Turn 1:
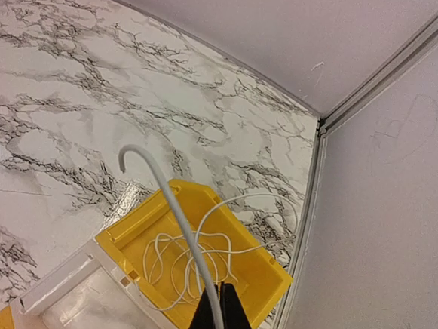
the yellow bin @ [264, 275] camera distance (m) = 0.265
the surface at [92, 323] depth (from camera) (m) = 0.223
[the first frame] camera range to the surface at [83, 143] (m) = 0.314
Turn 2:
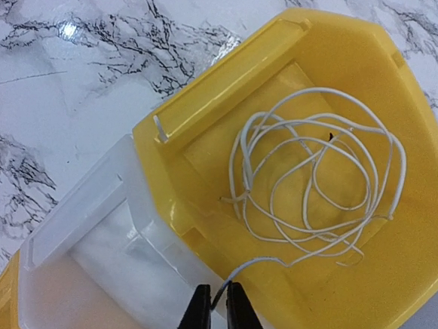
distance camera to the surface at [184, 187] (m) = 0.113
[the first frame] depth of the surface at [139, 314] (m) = 0.248
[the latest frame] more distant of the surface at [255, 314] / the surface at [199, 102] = surface at [199, 102]
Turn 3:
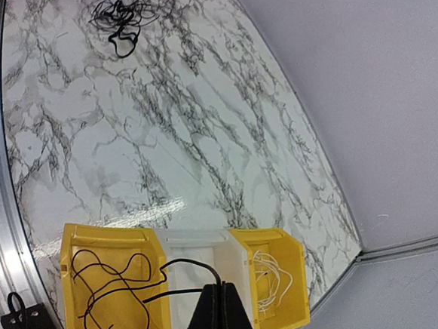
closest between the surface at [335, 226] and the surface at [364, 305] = surface at [364, 305]
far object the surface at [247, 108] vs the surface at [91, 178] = surface at [247, 108]
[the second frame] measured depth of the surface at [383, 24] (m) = 0.159
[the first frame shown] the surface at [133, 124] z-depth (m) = 0.357
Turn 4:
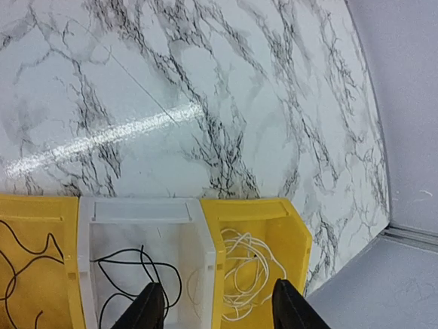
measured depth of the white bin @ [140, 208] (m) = 0.234
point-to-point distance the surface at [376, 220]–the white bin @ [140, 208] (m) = 0.476
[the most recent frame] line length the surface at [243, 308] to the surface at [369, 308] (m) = 0.251
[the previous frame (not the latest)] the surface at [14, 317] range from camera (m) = 0.223
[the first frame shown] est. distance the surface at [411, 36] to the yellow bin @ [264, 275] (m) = 0.479
